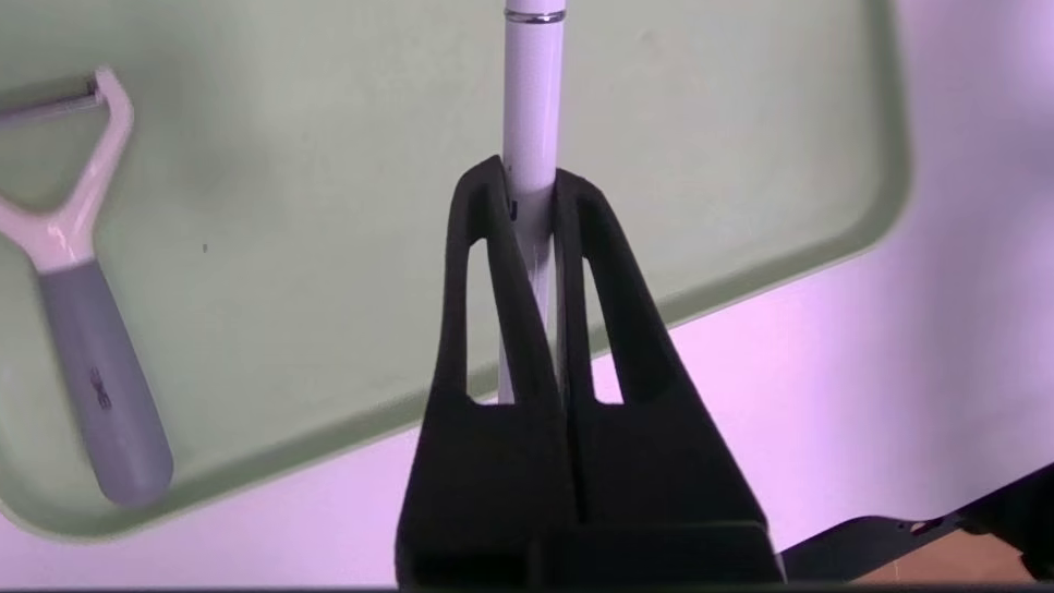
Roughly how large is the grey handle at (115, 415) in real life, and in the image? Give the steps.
Actual span ≈ 8.2 cm
Edges: (63, 270), (148, 503)
Span in pixels = sqrt((148 - 63)^2 + (503 - 270)^2) = 248 px
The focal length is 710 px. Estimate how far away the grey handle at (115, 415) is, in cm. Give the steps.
Depth = focal length * actual span / span in pixels = 710 * 8.2 / 248 = 23.5 cm
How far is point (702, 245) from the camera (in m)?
0.296
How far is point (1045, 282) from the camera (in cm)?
35.4
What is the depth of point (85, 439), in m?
0.229
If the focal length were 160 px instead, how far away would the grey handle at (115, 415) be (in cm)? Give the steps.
Depth = focal length * actual span / span in pixels = 160 * 8.2 / 248 = 5.3 cm
